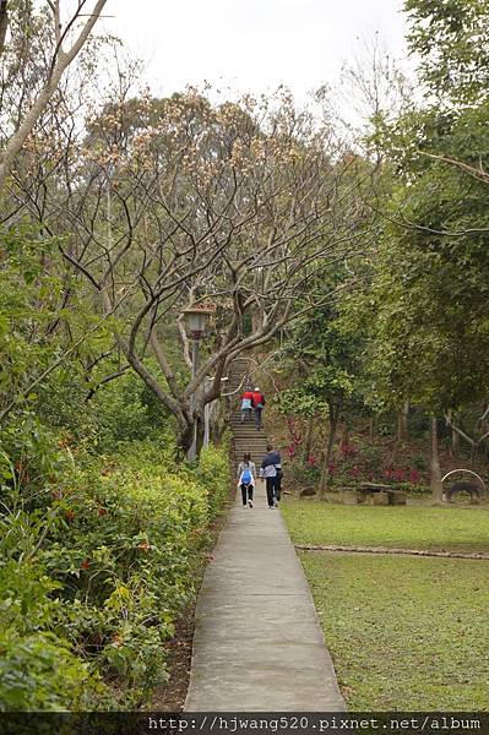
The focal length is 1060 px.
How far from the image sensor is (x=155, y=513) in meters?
7.80

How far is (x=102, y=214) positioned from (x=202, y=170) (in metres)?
3.03

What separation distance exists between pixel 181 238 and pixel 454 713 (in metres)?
13.6

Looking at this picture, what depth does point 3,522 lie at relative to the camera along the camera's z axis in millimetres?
5441

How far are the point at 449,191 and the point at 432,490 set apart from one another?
18.4m

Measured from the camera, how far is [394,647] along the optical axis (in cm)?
866

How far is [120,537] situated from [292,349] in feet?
77.8

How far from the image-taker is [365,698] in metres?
6.80

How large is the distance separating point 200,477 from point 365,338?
14.3 meters

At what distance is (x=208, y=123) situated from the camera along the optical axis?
16.2 metres

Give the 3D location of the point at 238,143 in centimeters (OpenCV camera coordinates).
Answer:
(-9, -329, 1558)

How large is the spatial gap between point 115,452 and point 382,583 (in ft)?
17.3

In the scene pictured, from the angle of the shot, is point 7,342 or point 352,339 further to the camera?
point 352,339

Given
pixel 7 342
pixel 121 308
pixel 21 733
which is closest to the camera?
pixel 21 733

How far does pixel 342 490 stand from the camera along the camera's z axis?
3186cm

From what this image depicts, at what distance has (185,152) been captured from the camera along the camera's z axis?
1608 cm

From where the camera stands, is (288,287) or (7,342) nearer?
(7,342)

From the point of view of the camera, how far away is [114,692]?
17.8 feet

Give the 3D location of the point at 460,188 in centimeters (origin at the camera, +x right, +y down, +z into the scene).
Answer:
(294, -244, 1441)

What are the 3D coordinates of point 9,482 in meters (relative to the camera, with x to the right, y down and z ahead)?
(-1.78, 0.87, 7.99)

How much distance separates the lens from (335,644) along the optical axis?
862 centimetres

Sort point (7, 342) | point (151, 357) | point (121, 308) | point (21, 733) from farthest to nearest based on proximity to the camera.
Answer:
point (151, 357), point (121, 308), point (7, 342), point (21, 733)
